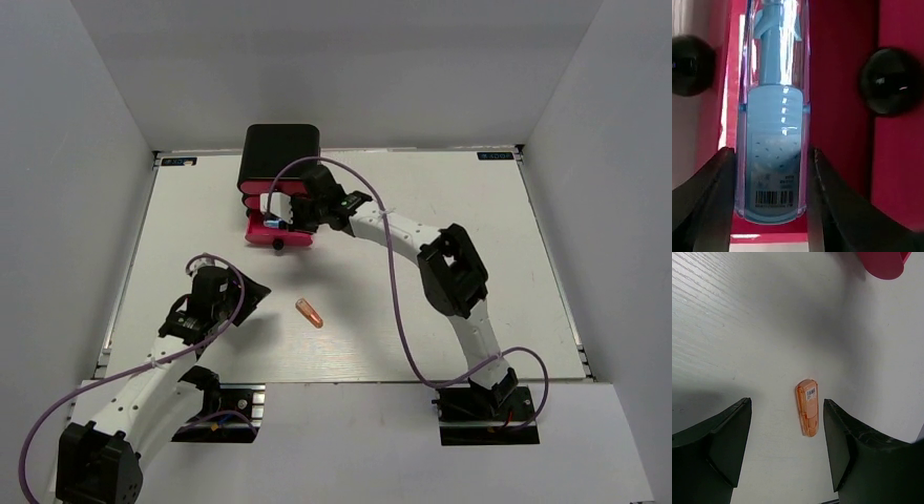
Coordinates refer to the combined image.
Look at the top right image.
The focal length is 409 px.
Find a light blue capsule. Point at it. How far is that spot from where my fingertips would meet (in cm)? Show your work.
Where the fingertips would meet: pixel (771, 156), depth ≈ 14.9 cm
Light blue capsule: pixel (775, 96), depth ≈ 14.2 cm
Ahead = object depth − fingertip depth = 14.2 − 14.9 = -0.7 cm
Right of the fingertips ≈ 0.2 cm
Down from the fingertips ≈ -2.2 cm
Distance = √(ahead² + right² + down²) = √((-0.7)² + 0.2² + (-2.2)²) = 2.3 cm
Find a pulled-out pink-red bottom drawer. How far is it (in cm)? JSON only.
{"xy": [721, 64], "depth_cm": 19.0}
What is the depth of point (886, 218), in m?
0.085
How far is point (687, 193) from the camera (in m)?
0.099
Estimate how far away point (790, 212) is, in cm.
13.5
